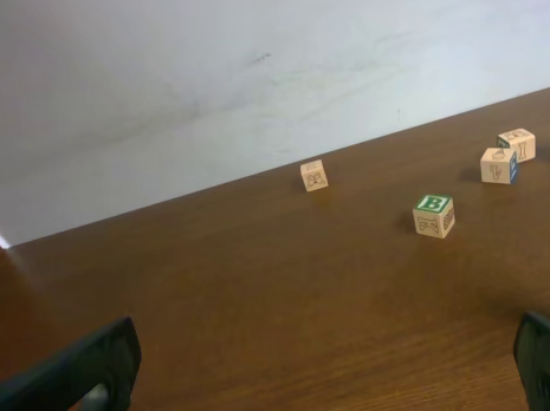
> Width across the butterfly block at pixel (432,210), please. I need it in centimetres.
approximately 3.9 cm
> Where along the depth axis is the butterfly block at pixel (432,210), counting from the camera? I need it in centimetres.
approximately 37.1 cm
